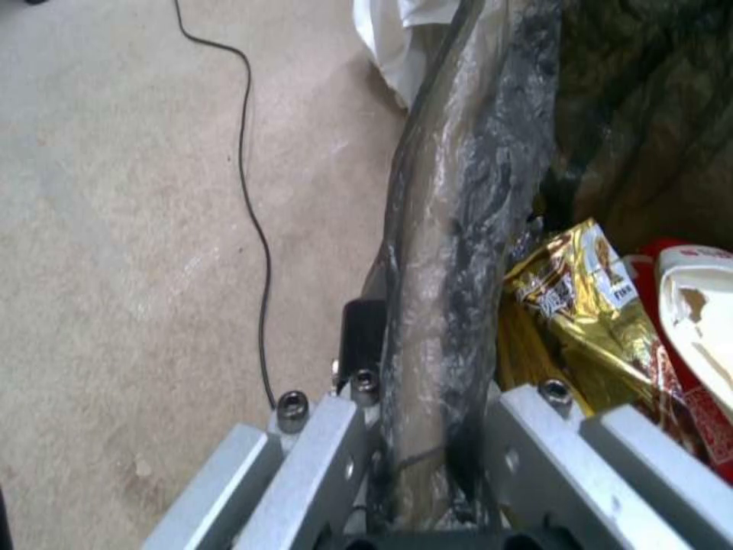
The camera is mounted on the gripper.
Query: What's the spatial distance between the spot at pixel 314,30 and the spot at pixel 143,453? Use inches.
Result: approximately 33.1 in
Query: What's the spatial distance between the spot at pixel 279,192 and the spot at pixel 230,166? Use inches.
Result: approximately 4.6 in
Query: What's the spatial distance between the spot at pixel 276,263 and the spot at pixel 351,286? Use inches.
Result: approximately 5.0 in
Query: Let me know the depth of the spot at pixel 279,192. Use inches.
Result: approximately 27.1 in
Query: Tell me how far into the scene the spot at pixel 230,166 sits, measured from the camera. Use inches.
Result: approximately 28.5 in
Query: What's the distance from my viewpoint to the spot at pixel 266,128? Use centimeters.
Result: approximately 78.0 cm
